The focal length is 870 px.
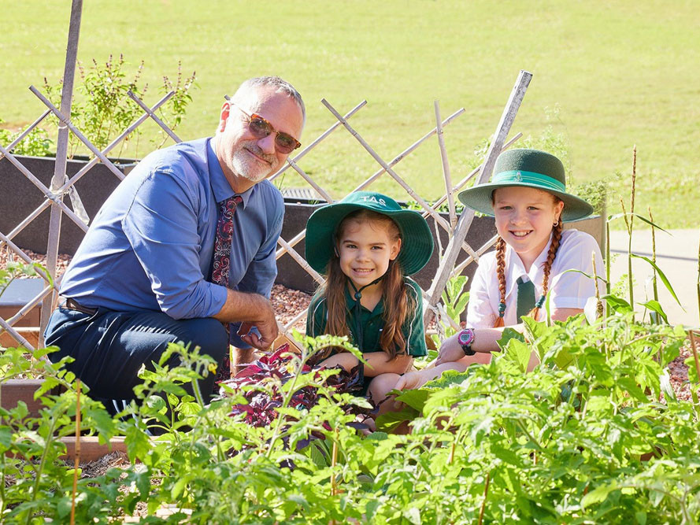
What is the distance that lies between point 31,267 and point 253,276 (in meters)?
1.67

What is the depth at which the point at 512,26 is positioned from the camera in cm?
1964

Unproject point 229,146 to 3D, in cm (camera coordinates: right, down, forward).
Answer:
(-34, -33, 245)

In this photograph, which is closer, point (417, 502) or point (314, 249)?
point (417, 502)

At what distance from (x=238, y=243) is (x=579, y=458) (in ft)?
5.61

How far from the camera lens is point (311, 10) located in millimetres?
21359

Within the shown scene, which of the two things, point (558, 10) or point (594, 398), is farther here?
point (558, 10)

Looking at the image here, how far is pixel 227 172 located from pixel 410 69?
1423 centimetres

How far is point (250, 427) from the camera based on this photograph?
111cm

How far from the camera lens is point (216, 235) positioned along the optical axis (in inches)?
97.0

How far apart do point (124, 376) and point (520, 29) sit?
18.3 metres

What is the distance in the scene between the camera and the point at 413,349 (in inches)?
88.2

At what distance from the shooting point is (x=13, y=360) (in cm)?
107

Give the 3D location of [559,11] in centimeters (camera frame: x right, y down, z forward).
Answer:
(504, -605, 2098)

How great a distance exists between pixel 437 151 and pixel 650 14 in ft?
35.7

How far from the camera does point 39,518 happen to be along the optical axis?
3.49 feet

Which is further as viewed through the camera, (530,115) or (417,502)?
(530,115)

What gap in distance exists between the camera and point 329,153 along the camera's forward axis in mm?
11239

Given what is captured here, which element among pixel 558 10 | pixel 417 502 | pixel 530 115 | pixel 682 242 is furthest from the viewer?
pixel 558 10

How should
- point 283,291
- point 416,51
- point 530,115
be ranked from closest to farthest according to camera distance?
point 283,291, point 530,115, point 416,51

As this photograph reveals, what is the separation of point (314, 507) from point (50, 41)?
1812 centimetres

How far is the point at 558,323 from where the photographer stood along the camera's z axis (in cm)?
112

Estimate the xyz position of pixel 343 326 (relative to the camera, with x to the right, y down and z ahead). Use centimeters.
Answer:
(-2, 16, 217)
